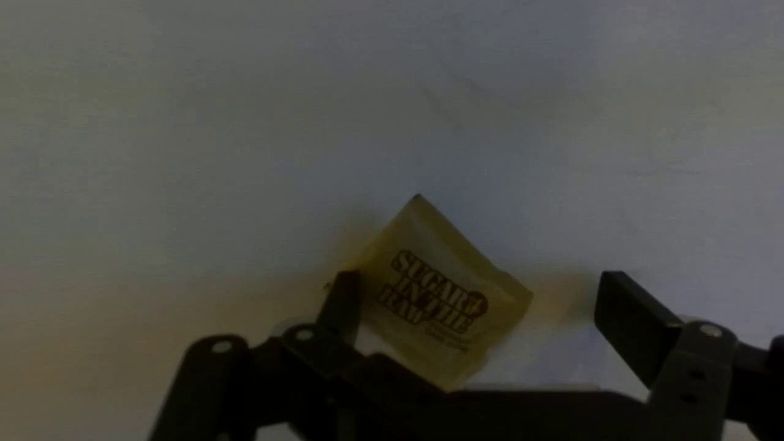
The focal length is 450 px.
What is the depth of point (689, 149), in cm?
15.1
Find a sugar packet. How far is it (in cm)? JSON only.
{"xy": [438, 294], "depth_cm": 14.9}
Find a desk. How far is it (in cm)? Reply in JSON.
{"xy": [245, 154], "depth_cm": 14.9}
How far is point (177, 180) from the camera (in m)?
0.151
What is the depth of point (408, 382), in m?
0.088
